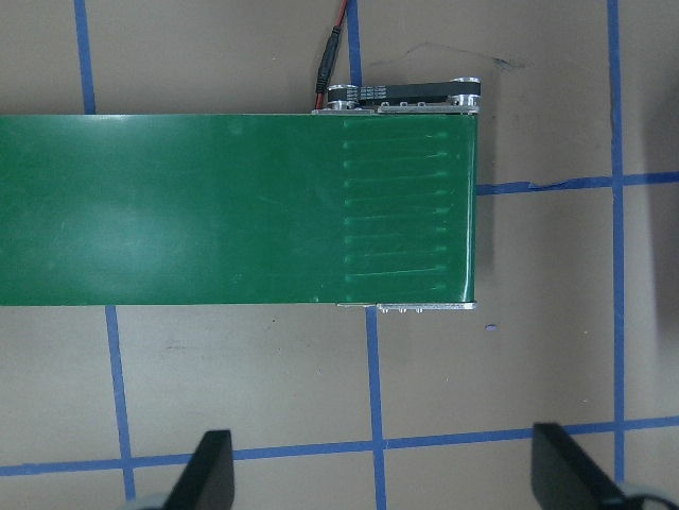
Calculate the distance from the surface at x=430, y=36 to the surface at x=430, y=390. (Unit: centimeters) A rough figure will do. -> 33 centimeters
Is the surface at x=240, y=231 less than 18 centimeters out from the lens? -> No
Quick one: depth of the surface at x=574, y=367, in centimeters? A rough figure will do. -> 47 centimeters
